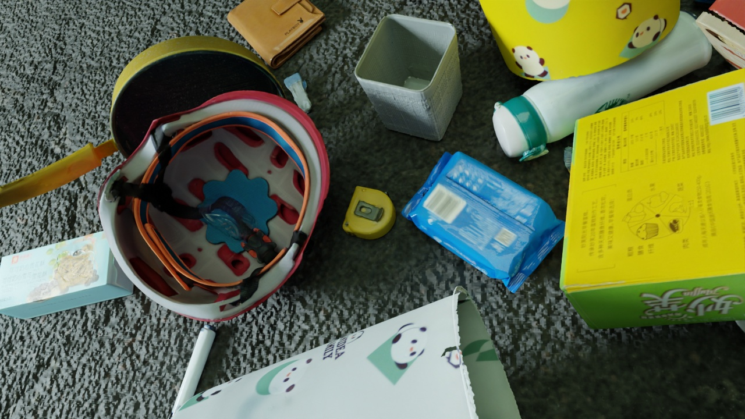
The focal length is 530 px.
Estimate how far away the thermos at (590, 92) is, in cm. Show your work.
Edges: (497, 140), (707, 38)
Real span across the view ~ 25.0 cm
Apparent span = sqrt((707 - 497)**2 + (140 - 38)**2) = 233 px
Distance = focal length * real span / apparent span = 530 * 25.0 / 233 = 56.9 cm
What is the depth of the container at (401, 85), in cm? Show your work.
Edges: (409, 16), (409, 135)
Real span across the view ~ 13.6 cm
Apparent span = 135 - 16 = 119 px
Distance = focal length * real span / apparent span = 530 * 13.6 / 119 = 60.6 cm
